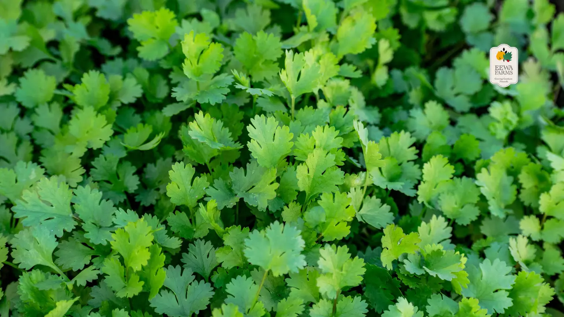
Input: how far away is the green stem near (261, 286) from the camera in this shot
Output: 348 mm.
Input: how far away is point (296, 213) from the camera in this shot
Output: 370 mm.
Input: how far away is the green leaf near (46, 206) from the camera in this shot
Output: 375 mm.
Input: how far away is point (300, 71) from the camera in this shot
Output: 406 mm.
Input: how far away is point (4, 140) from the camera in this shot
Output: 431 mm.
